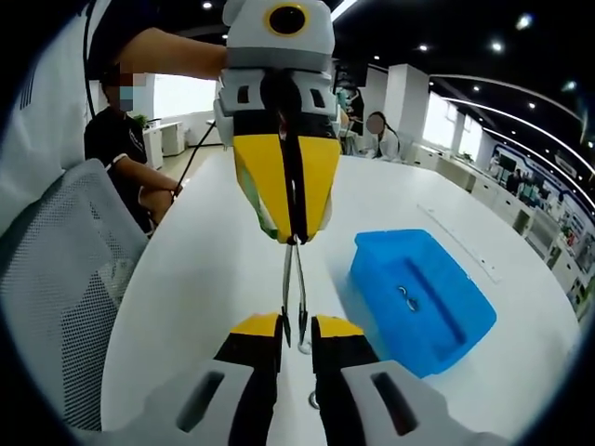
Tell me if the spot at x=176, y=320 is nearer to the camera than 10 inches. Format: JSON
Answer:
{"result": true}
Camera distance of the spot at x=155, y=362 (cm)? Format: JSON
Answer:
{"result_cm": 10.5}
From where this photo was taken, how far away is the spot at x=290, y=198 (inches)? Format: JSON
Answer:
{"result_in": 3.1}
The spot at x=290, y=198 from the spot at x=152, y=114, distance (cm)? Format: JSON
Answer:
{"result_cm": 530.1}
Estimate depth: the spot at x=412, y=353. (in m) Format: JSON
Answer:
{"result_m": 0.114}
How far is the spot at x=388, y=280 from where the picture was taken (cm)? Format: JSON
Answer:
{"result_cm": 15.8}
